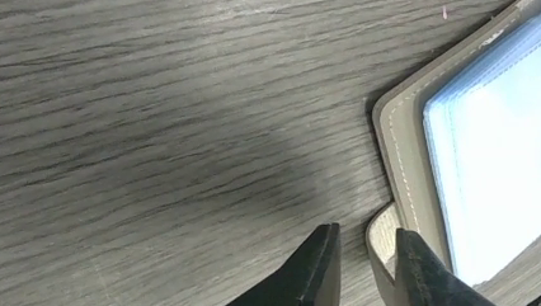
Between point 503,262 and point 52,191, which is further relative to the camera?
point 503,262

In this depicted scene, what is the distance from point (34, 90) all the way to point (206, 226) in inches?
1.99

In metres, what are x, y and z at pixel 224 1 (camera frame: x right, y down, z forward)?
(-0.009, -0.030, 0.115)

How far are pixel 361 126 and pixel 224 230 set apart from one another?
4.6 centimetres

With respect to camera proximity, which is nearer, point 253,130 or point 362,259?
point 253,130

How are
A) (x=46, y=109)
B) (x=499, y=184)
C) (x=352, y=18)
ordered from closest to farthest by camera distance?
(x=46, y=109) → (x=352, y=18) → (x=499, y=184)

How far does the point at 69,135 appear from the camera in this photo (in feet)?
0.368

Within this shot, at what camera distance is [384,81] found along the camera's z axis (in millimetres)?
146

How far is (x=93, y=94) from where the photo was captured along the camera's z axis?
0.111 metres

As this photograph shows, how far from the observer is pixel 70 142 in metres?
0.113

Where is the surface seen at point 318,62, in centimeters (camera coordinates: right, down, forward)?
(1.2, -2.2, 13.3)

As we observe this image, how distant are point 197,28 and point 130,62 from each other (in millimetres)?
15

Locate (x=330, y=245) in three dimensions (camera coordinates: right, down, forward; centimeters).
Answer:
(1.4, 2.2, 12.8)

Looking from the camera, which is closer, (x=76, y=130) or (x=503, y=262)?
(x=76, y=130)

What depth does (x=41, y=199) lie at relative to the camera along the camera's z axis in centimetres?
11.5

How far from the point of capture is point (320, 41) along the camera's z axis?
0.428 feet

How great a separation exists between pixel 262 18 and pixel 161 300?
0.240 feet

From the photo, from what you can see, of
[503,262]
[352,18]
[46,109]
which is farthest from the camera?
[503,262]

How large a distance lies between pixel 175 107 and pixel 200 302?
0.187 ft

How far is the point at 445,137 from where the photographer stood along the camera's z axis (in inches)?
5.95

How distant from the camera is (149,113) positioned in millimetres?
118

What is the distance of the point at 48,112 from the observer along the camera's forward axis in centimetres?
10.8
